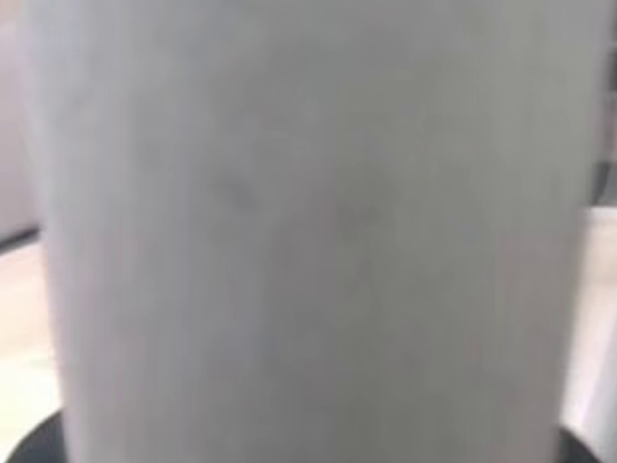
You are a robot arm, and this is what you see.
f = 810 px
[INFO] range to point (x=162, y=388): 5.1 cm
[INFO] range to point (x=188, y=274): 5.1 cm
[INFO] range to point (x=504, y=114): 5.2 cm
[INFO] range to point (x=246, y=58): 4.8 cm
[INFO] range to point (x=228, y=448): 5.0 cm
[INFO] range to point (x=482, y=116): 5.1 cm
